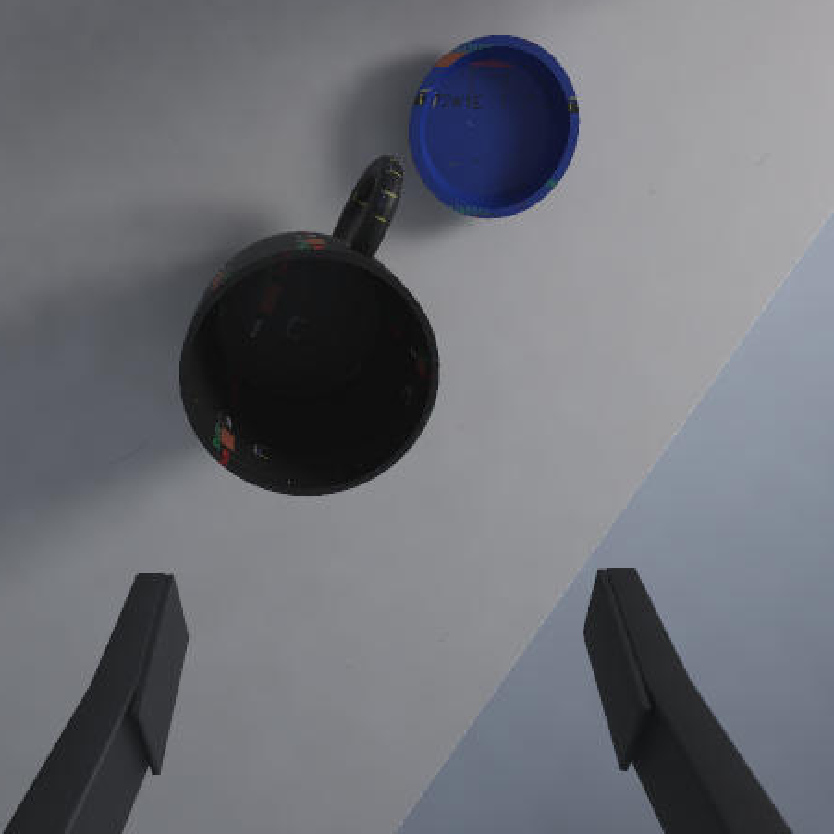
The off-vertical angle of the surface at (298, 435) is 5 degrees.
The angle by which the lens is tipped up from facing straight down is 24 degrees.
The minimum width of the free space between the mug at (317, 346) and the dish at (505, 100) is 2.1cm.
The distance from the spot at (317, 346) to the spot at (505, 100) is 13.8cm.
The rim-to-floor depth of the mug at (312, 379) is 8.3cm.
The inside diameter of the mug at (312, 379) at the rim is 8.8cm.
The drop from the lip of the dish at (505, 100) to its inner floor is 1.2cm.
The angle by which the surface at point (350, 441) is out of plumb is 2 degrees.
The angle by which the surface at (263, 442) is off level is 87 degrees.
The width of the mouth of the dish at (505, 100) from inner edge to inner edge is 6.6cm.
